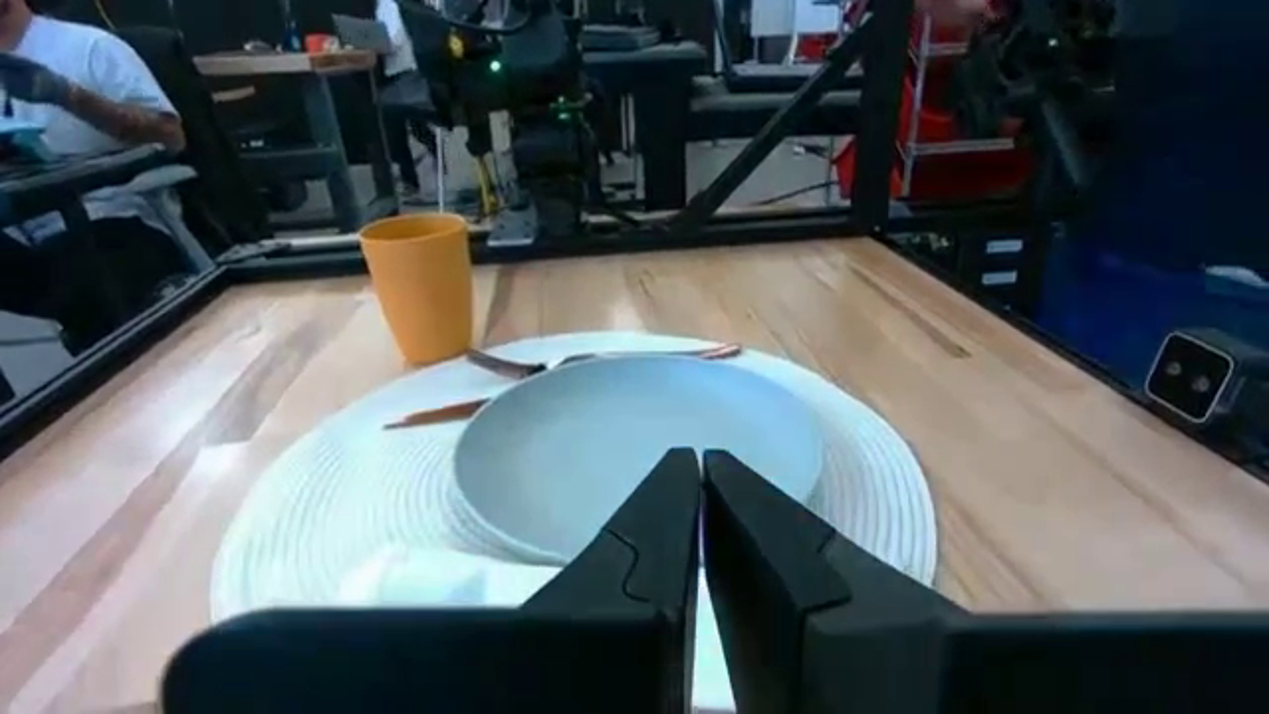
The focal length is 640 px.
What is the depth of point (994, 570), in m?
0.273
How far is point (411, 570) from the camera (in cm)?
27.4
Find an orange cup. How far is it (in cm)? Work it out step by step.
Position in the image: (417, 250)
Opposite edges: (378, 294), (470, 283)
Span in the image = √((470 - 378)² + (294 - 283)²) = 93 px
Real span ≈ 6.6 cm
Depth = focal length × real span / span in the image = 640 × 6.6 / 93 = 45.4 cm
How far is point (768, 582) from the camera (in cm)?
6.8
